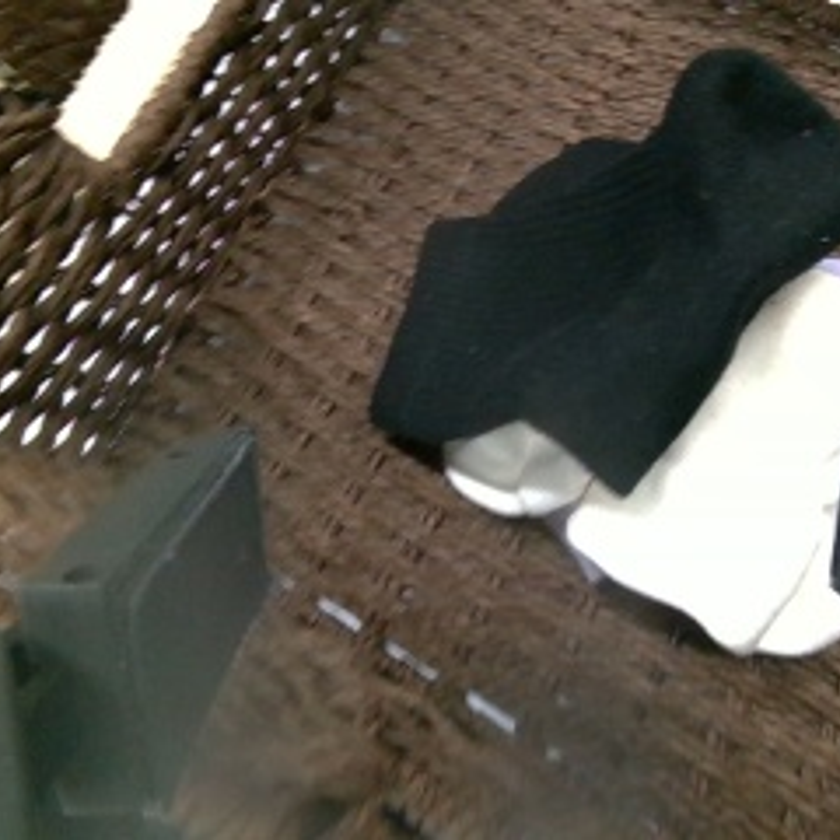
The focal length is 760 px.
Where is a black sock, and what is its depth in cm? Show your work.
Position in the image: (589, 292)
Opposite edges: (456, 439), (789, 80)
Span in pixels = √((789 - 456)² + (439 - 80)²) = 490 px
Actual span ≈ 10.7 cm
Distance from the camera = focal length × actual span / span in pixels = 760 × 10.7 / 490 = 16.6 cm
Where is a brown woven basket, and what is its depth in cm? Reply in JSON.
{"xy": [33, 306], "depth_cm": 19.9}
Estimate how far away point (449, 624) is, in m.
0.223
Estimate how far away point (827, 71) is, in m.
0.247
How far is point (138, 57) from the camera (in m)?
0.285
